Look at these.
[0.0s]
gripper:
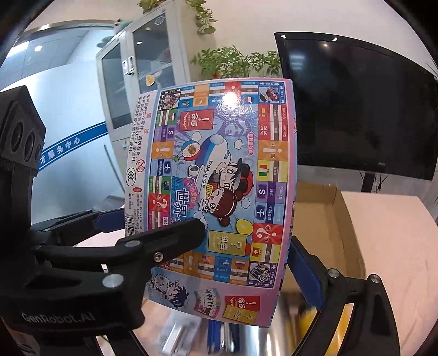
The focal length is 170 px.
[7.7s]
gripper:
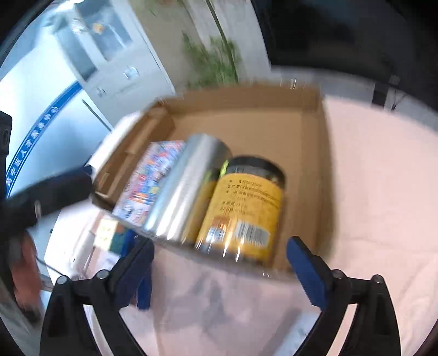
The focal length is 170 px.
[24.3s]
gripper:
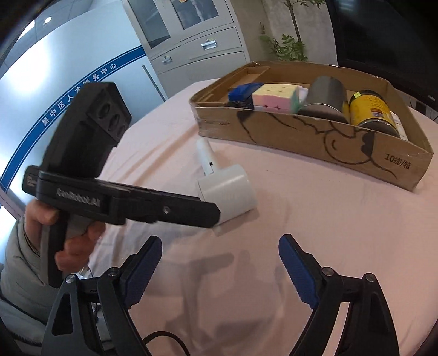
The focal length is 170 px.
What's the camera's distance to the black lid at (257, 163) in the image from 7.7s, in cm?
18.4 centimeters

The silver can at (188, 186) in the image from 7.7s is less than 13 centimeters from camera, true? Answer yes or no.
no

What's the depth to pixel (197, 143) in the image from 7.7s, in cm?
23.0 centimeters

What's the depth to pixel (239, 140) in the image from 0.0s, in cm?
10.0 centimeters

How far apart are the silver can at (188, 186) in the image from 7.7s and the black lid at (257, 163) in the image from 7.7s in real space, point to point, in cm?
8.5 centimeters

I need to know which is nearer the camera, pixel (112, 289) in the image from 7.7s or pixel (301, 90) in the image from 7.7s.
pixel (112, 289) in the image from 7.7s

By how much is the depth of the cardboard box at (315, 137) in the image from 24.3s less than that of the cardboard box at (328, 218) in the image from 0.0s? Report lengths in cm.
25.3 centimeters

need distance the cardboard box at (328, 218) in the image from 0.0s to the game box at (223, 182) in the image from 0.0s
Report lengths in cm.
49.3 centimeters

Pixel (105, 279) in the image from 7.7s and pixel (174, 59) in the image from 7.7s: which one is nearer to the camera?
pixel (105, 279) in the image from 7.7s

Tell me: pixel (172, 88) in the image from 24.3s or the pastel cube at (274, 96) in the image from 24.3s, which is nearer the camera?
the pastel cube at (274, 96) in the image from 24.3s

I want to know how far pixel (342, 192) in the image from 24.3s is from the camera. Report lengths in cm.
17.3 centimeters

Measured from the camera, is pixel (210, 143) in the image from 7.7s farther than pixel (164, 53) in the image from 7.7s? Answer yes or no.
no

